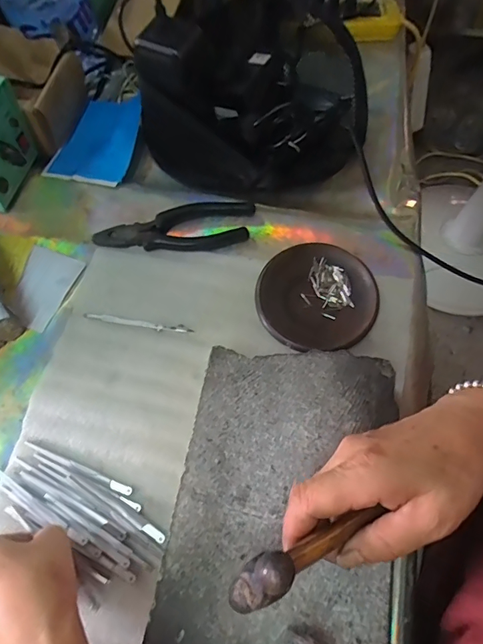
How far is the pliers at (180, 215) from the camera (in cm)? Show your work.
Edges: (91, 237), (247, 229)
Real size across the view ≈ 16.1 cm
Size in the image = √((247 - 91)² + (237 - 229)²) = 156 px
Focal length ≈ 430 px
Distance = focal length × real size / size in the image = 430 × 16.1 / 156 = 44.4 cm
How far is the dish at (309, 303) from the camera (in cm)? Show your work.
Edges: (254, 299), (380, 299)
Real size across the view ≈ 12.1 cm
Size in the image = 380 - 254 = 126 px
Distance = focal length × real size / size in the image = 430 × 12.1 / 126 = 41.3 cm
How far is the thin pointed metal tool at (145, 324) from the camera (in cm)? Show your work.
Edges: (84, 316), (193, 332)
Real size across the view ≈ 10.5 cm
Size in the image = √((193 - 84)² + (332 - 316)²) = 110 px
Distance = focal length × real size / size in the image = 430 × 10.5 / 110 = 41.0 cm
